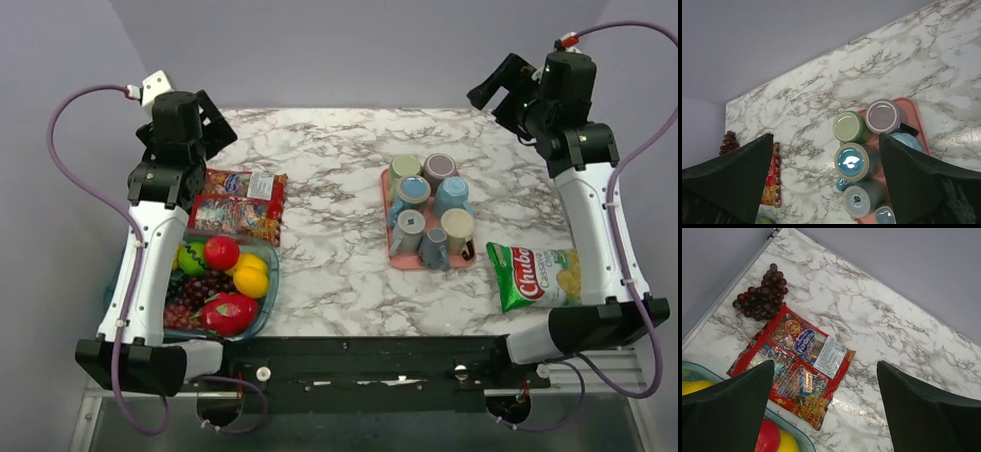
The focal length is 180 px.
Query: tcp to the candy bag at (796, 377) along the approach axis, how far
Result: Roughly 12.7 centimeters.
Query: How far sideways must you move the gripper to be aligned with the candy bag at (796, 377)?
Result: 7.7 centimeters to the left.
